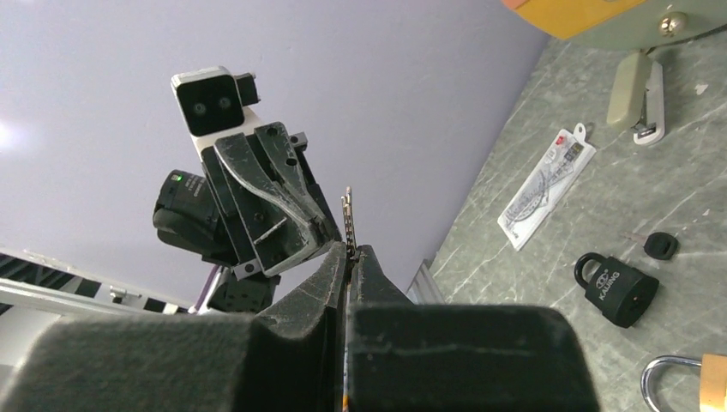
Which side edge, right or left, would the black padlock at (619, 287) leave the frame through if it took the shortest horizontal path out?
right
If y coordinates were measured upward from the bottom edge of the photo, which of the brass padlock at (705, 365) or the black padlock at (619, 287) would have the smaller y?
the brass padlock
